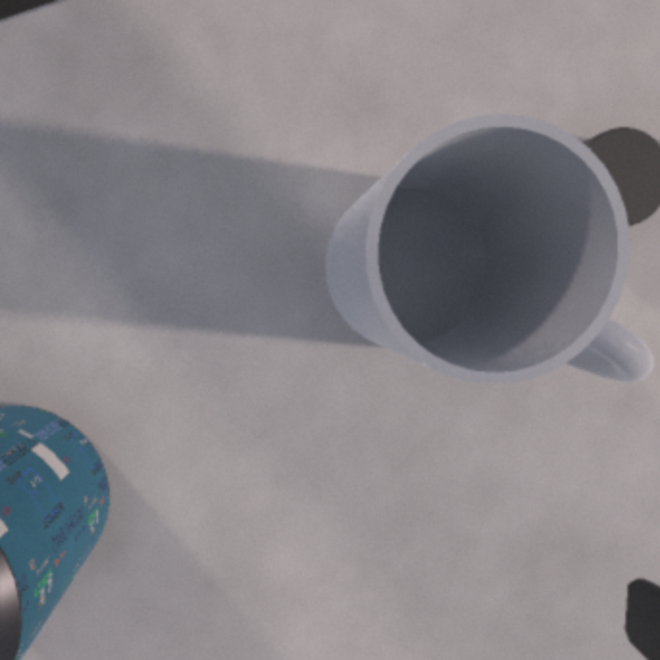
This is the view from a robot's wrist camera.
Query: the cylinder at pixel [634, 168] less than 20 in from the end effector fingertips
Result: yep
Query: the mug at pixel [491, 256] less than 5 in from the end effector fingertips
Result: nope
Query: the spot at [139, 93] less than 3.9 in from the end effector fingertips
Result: nope
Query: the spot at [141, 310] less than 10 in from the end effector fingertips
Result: yep
